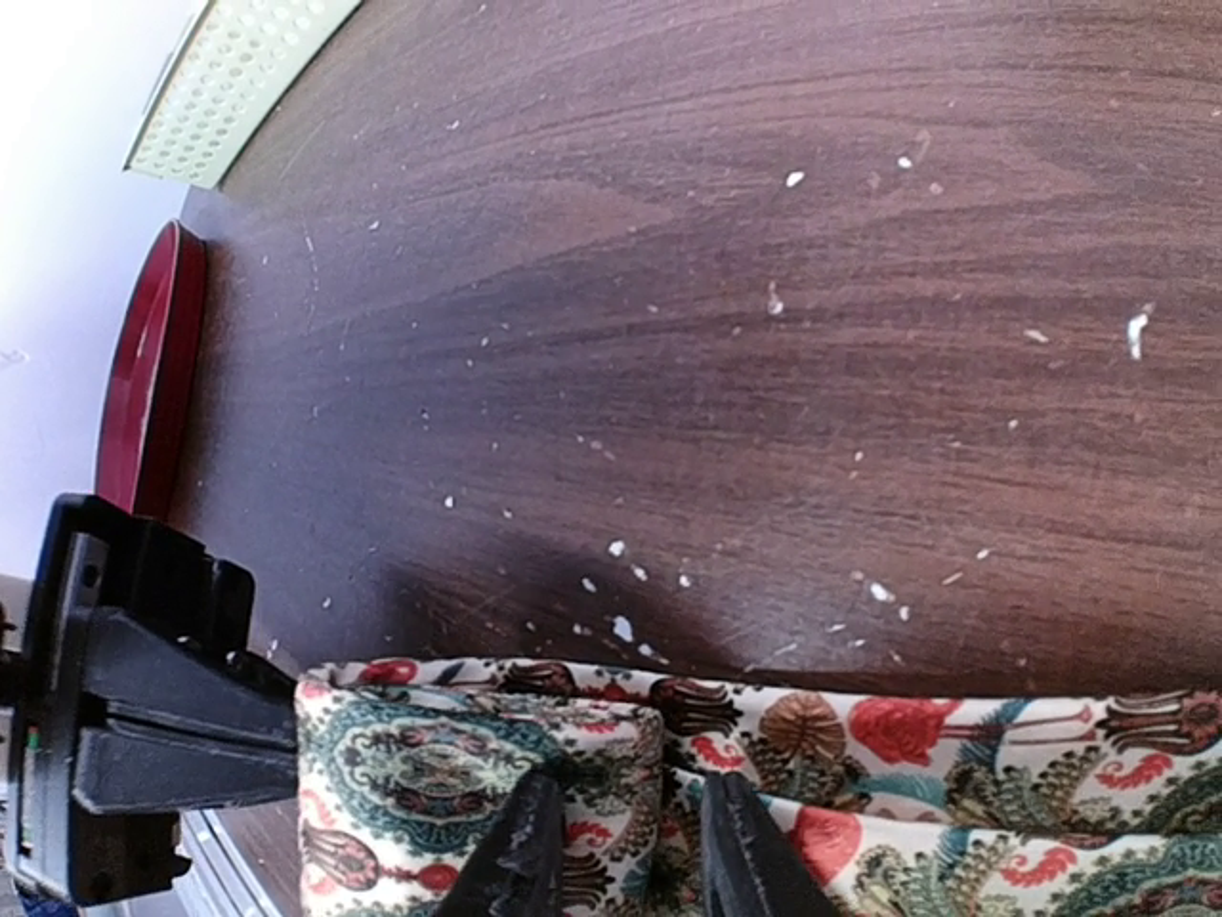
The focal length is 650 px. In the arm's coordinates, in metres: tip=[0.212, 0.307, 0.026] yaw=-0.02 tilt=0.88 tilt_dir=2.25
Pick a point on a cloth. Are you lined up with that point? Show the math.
Cloth: at (1075, 807)
Spot straight below the gripper: (630, 803)
Error right in the picture: about 0.065 m
Error up in the picture: about -0.002 m
Picture right, in the arm's axes = (cos(yaw), sin(yaw)) = (cos(-0.02), sin(-0.02)) = (1.000, -0.020)
Picture up, in the arm's axes = (-sin(yaw), cos(yaw)) = (0.020, 1.000)
Move = error right * picture right + error up * picture up = 0.065 * (1.000, -0.020) + (-0.002) * (0.020, 1.000) = (0.065, -0.003) m
New position = tip + move = (0.212, 0.307) + (0.065, -0.003) = (0.277, 0.304) m
Distance to move = sqrt(0.065^2 + (-0.003)^2) = 0.065 m
Lined up (within 0.02 m)? 0.065 >= 0.02, so no
